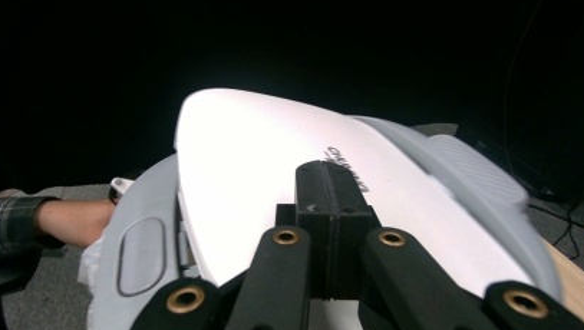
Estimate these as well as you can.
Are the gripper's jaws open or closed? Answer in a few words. Closed, with the tips together
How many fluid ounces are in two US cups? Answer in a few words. 16 fluid ounces
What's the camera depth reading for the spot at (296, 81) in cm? 117.3 cm
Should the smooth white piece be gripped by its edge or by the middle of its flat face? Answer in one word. Edge
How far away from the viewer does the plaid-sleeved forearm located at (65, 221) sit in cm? 35.6 cm
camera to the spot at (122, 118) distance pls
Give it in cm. 104.5 cm
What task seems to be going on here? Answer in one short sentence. A robot or hand-held gripper seems to be handling a smooth white piece over a grey plastic container.
